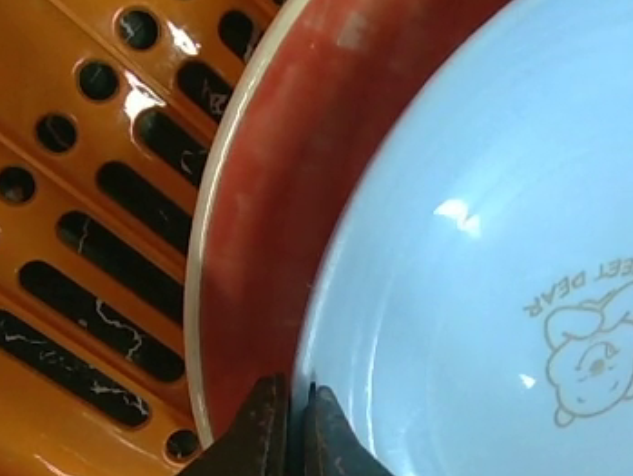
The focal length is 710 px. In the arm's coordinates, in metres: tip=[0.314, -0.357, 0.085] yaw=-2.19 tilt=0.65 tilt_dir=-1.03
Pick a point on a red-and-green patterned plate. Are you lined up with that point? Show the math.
Red-and-green patterned plate: at (325, 48)
Where the gripper would land if lowered straight down: (280, 370)
Offset right in the picture ≈ 0.006 m
Offset up in the picture ≈ 0.071 m
Picture right, in the arm's axes = (cos(yaw), sin(yaw)) = (cos(-2.19), sin(-2.19)) = (-0.580, -0.814)
Picture up, in the arm's axes = (-sin(yaw), cos(yaw)) = (0.814, -0.580)
Move = offset right · picture right + offset up · picture up = 0.006 · (-0.580, -0.814) + 0.071 · (0.814, -0.580) = (0.054, -0.046) m
Goal = tip + move = (0.314, -0.357) + (0.054, -0.046) = (0.368, -0.403) m
Length of the move = √(0.054² + (-0.046)²) = 0.071 m
Lined up (within 0.02 m)? 0.071 ≥ 0.02, so no
